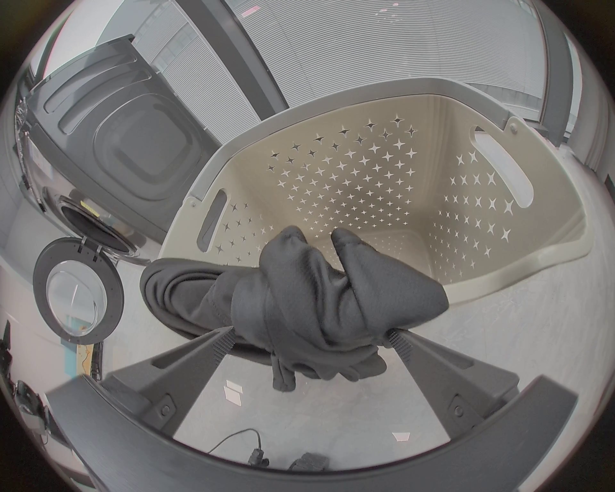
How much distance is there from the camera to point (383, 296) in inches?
3.11

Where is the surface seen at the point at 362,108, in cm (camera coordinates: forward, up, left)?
(18.2, 18.8, -7.5)

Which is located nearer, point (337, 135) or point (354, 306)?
point (354, 306)

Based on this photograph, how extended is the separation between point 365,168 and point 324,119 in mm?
111

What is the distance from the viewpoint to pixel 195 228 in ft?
0.653

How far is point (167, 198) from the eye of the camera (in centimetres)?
31.2

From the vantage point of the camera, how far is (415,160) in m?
0.230

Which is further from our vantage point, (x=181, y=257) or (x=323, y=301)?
(x=181, y=257)

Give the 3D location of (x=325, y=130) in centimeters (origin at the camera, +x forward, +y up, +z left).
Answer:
(21.8, 17.3, -2.7)

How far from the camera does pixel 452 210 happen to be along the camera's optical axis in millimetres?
213

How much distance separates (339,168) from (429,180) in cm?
16.4

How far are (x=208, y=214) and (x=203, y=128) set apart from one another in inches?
16.01

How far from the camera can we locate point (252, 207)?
0.304 metres

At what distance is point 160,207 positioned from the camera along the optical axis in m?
0.294

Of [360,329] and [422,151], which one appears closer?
[360,329]

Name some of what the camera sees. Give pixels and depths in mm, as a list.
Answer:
- basket (411, 167): 243 mm

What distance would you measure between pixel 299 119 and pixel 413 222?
0.326 metres

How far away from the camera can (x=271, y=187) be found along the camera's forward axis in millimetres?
314
